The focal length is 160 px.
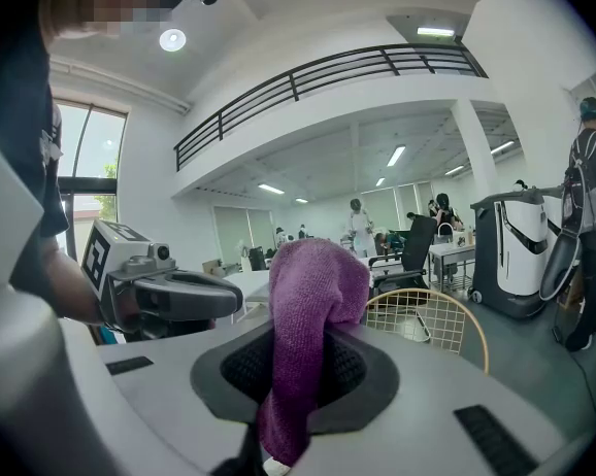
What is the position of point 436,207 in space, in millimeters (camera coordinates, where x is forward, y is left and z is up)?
(1954, -2172, 485)

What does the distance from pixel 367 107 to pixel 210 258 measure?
4.680m

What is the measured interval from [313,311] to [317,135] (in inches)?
117.31

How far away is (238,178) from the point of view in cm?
378.5

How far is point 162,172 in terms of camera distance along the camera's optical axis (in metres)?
2.827

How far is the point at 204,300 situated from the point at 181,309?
0.073 ft

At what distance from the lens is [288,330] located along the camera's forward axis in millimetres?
79

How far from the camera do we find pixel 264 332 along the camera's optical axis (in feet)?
0.250

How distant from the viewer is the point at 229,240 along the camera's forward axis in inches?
188.18

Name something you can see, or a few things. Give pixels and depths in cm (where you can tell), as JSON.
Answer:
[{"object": "purple cloth", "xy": [307, 331], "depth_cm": 7.8}, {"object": "chair", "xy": [428, 323]}]

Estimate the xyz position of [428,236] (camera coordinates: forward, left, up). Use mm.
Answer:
(896, -901, 13)

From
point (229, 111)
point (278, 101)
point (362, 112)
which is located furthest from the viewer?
point (229, 111)

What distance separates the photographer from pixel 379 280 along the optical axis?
97.1 centimetres

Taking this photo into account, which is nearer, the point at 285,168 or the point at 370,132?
the point at 370,132

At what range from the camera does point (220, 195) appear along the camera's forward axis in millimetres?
4524

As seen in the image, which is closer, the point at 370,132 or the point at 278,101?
the point at 278,101

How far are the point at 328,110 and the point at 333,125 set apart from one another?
0.210 metres

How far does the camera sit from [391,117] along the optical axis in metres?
1.941
